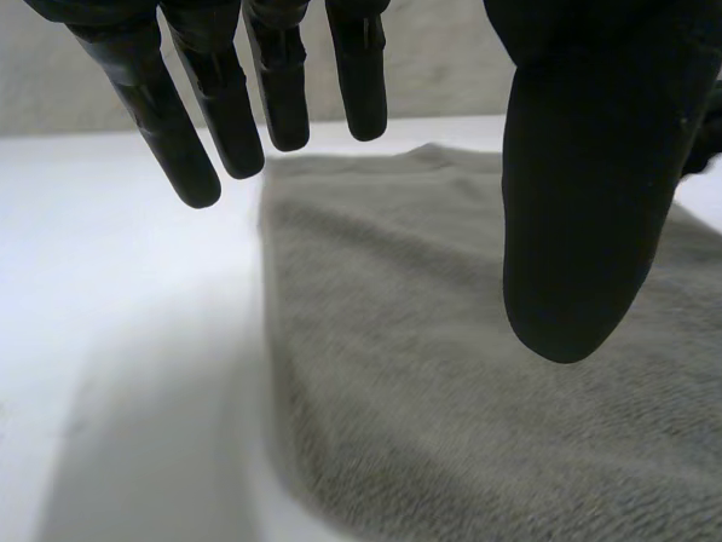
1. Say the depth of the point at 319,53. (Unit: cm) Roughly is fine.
Close to 71 cm.
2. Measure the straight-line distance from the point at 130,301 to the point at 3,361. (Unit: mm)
69 mm
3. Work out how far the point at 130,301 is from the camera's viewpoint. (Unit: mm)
Depth: 286 mm.
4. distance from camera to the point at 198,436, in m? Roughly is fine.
I'd say 0.20 m.
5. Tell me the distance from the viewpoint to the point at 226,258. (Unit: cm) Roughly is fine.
The point at 226,258 sits about 34 cm away.
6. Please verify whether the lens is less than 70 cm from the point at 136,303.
Yes
